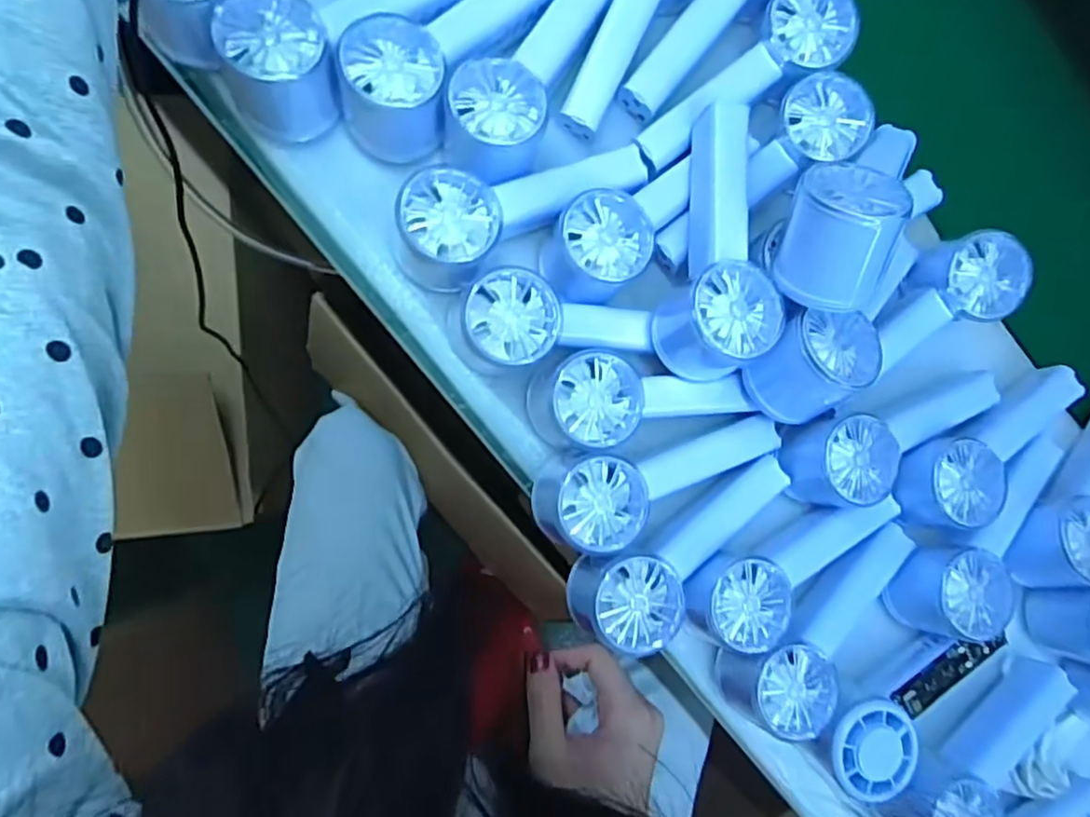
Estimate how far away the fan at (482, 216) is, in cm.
39.5
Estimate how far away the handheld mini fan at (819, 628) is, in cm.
41.8
